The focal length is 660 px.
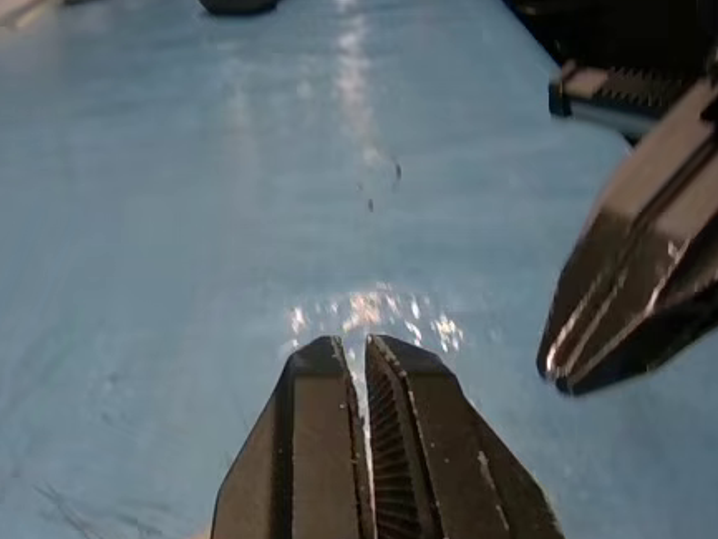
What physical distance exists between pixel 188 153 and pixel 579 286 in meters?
0.285

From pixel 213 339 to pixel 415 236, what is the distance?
94mm

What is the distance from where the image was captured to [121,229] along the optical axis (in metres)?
0.307

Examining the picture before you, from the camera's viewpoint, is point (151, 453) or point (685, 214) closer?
point (685, 214)

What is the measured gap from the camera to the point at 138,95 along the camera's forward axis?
455mm

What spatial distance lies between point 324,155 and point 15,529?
227 millimetres

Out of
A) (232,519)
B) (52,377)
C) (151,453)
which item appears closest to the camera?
(232,519)

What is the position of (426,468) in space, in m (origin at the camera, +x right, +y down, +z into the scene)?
(0.007, 0.021, 0.070)

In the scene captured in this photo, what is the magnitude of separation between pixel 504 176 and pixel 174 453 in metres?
0.190

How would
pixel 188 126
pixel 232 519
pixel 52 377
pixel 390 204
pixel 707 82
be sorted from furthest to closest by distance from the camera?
1. pixel 188 126
2. pixel 390 204
3. pixel 52 377
4. pixel 707 82
5. pixel 232 519

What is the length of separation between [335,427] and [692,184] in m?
0.088

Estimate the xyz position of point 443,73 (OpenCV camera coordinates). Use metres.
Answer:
(0.050, -0.117, 0.405)

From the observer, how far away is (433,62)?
1.390 feet

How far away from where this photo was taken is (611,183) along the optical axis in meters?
0.136

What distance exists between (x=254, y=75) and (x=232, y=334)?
0.265 meters

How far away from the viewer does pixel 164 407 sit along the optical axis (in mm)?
212

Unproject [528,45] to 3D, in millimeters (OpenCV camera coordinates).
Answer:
(105, -141, 428)

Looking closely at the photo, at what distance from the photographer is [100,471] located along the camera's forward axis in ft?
0.631

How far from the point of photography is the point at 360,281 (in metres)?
0.255

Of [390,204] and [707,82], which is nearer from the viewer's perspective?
[707,82]

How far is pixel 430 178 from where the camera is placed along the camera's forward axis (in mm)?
310

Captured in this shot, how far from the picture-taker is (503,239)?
0.265 m
